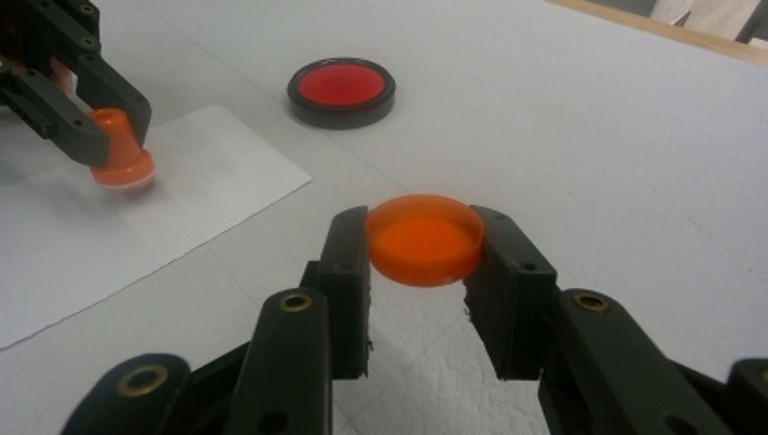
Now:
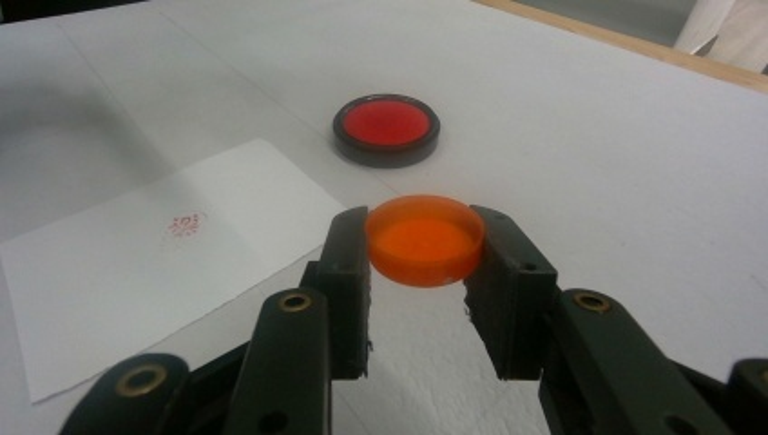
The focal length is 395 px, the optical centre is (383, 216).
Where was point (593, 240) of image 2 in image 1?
[541, 190]
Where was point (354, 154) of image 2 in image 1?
[308, 117]
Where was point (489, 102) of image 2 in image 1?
[448, 65]
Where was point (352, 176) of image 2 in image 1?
[306, 138]
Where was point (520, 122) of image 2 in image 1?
[478, 83]
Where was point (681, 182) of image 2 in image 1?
[631, 135]
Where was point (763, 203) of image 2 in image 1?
[705, 153]
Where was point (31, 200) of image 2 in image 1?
out of view
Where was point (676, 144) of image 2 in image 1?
[629, 100]
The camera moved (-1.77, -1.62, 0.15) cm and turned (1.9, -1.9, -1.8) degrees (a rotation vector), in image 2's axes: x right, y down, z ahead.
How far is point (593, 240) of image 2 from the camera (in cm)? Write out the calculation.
In image 1: (541, 190)
Lens distortion: small
Without the rotation = (541, 190) rotated by (-1.9, 1.9, 1.8) degrees = (557, 208)
Parallax in x = 557 - 593 = -36 px
Pixels from centre = 557 - 383 = 174 px
Depth = (focal length * move right - pixels from centre * move ahead) / parallax = (395 * (-1.77) - 174 * 0.15) / (-36) = (-699.15 - 26.1) / (-36) = -725.25 / (-36) = 20.1 cm
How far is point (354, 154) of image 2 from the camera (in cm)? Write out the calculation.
In image 1: (308, 117)
Lens distortion: small
Without the rotation = (308, 117) rotated by (-1.9, 1.9, 1.8) degrees = (325, 129)
Parallax in x = 325 - 354 = -29 px
Pixels from centre = 325 - 383 = -58 px
Depth = (focal length * move right - pixels from centre * move ahead) / parallax = (395 * (-1.77) - (-58) * 0.15) / (-29) = (-699.15 - (-8.7)) / (-29) = -690.45 / (-29) = 23.8 cm
